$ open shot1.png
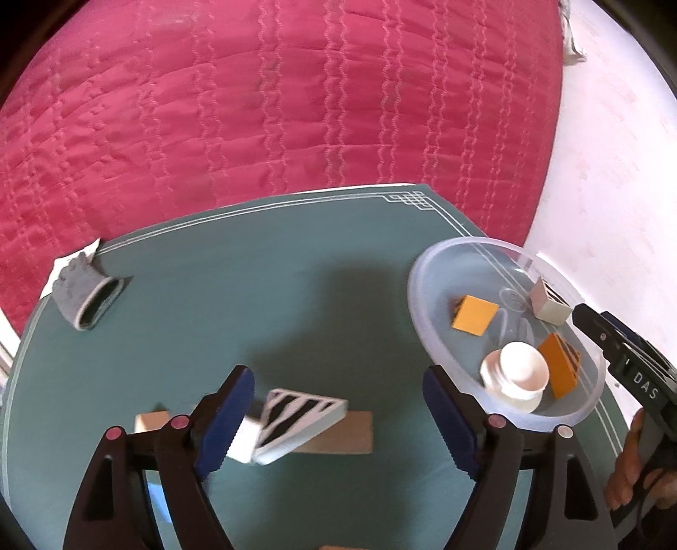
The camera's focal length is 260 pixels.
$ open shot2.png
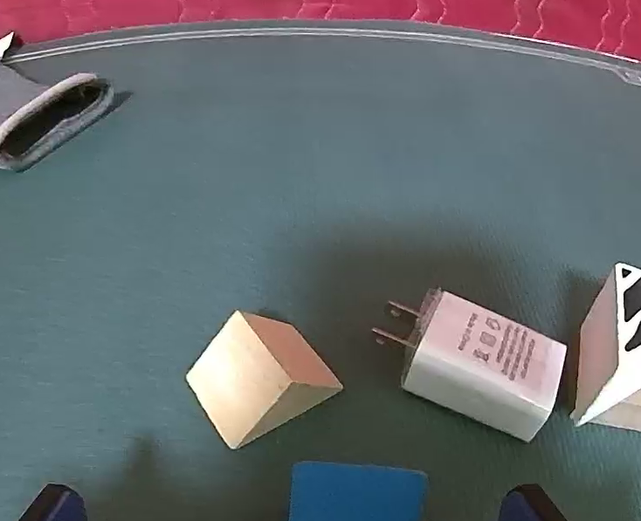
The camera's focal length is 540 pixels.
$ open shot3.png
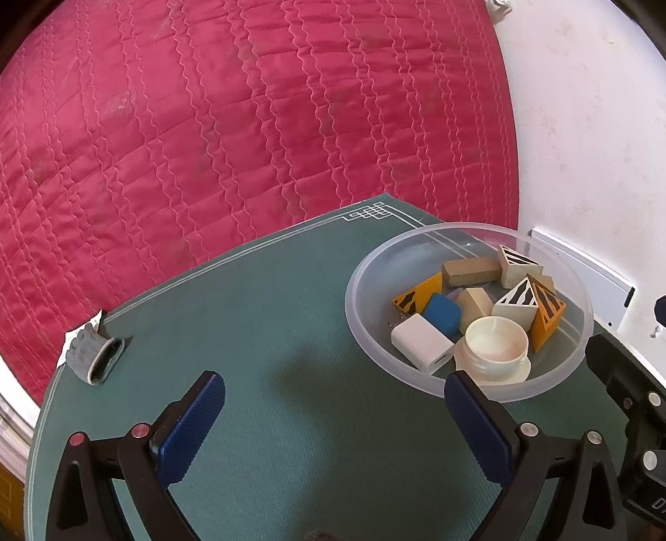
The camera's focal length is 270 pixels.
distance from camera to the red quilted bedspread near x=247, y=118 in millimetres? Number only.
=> 393
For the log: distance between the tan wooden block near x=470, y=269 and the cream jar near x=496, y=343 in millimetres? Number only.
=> 103
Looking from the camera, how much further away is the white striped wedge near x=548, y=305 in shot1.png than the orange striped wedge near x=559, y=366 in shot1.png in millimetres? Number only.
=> 46
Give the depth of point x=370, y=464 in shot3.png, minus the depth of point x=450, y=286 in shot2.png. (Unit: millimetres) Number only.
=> -61
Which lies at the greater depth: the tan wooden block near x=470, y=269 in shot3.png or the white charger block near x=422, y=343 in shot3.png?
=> tan wooden block
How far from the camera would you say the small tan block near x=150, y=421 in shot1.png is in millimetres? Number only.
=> 135
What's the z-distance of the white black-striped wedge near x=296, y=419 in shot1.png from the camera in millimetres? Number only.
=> 124
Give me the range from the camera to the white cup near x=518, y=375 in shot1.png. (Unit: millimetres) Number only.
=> 160
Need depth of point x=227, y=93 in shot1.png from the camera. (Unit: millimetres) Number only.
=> 273
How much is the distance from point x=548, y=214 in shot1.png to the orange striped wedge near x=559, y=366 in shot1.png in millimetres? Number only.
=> 732
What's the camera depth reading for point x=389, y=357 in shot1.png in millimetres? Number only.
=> 202
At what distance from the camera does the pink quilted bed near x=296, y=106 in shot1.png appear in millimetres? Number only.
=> 324
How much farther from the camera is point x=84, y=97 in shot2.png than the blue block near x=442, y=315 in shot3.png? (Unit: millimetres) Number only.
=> 76
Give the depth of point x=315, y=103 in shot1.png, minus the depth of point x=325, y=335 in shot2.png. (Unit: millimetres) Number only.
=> 152
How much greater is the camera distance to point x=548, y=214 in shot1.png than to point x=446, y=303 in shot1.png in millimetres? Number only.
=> 374
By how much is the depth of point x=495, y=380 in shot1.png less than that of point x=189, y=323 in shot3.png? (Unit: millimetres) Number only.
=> 144
